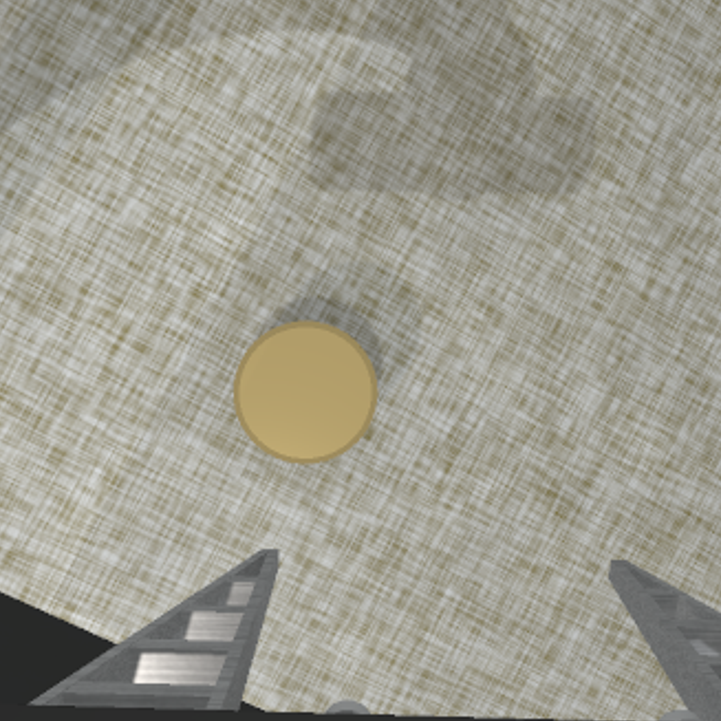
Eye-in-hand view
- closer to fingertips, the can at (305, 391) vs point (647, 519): the can at (305, 391)
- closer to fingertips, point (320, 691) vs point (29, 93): point (320, 691)
